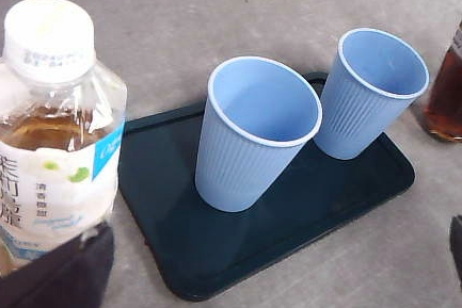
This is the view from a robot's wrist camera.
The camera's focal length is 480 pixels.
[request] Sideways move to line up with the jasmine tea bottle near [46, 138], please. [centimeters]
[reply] Maybe 9.6 centimeters left.
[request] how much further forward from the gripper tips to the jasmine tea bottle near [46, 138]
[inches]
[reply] Estimated 2.9 inches.
